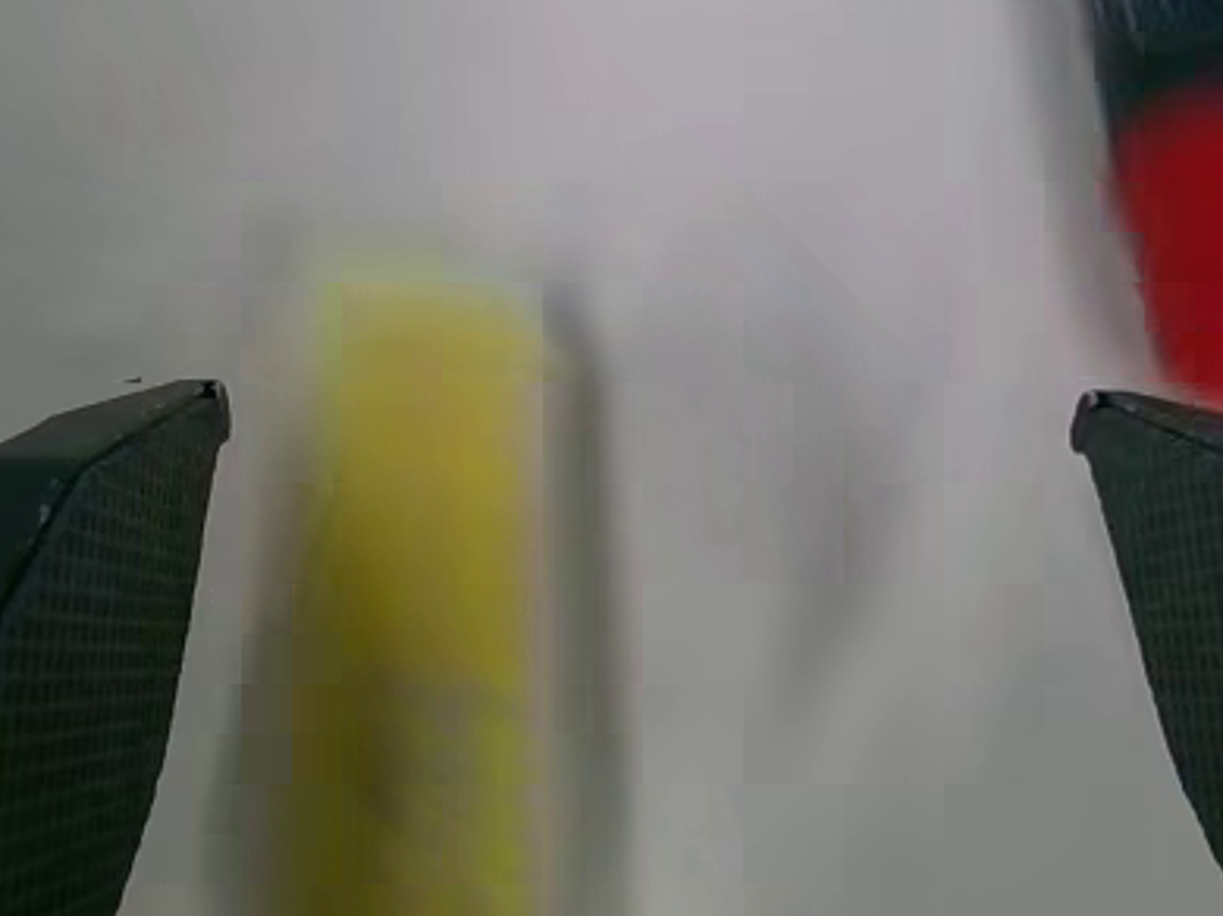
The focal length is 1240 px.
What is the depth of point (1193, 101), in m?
0.145
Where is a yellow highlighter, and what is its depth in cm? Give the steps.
Location: (402, 644)
Endpoints: (289, 681), (531, 685)
Size in pixels = √((531 − 289)² + (685 − 681)²) = 242 px
Real size ≈ 2.1 cm
Depth = focal length × real size / size in pixels = 1240 × 2.1 / 242 = 10.8 cm
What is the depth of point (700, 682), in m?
0.115
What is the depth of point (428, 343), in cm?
12.0
